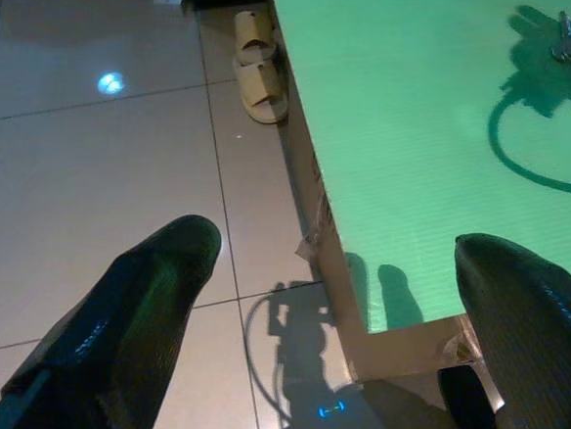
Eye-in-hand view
Euclidean the keys near (x=568, y=49)–point (x=509, y=141): 10.2 cm
the keys near (x=568, y=49) camera distance: 26.8 cm
sensor-to-point (x=509, y=141) distance: 23.2 cm
nearer item, point (x=388, y=315) vs point (x=432, y=104): point (x=388, y=315)
camera-nearest of point (x=362, y=77) and point (x=65, y=206): point (x=362, y=77)
dist point (x=65, y=206) to point (x=388, y=315): 83.9 cm
point (x=525, y=413) camera distance: 7.0 cm
point (x=71, y=322) depth value: 6.2 cm
